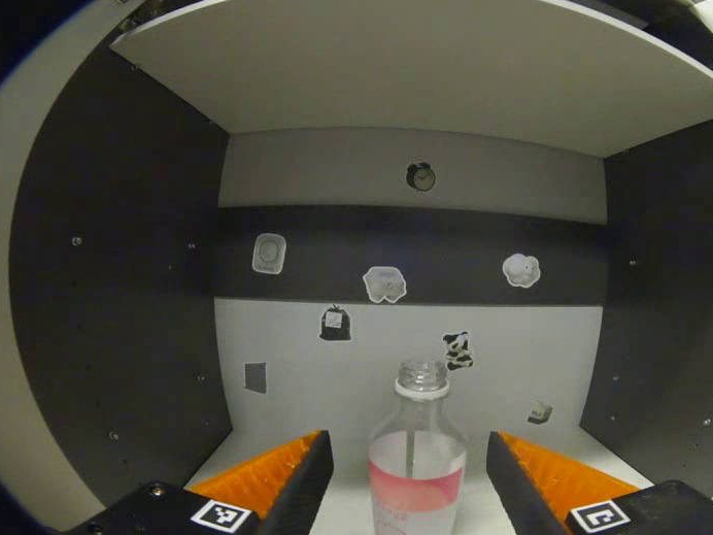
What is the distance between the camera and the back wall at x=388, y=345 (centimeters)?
36.1 cm

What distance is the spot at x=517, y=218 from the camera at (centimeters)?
34.8 cm

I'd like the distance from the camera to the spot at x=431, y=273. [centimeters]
35.7 cm

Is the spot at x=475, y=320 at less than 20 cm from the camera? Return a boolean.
False

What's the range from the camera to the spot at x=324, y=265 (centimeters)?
36.2 cm

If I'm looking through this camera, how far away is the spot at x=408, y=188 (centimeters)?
35.5 cm

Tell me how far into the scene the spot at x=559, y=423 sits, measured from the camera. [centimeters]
34.5 cm

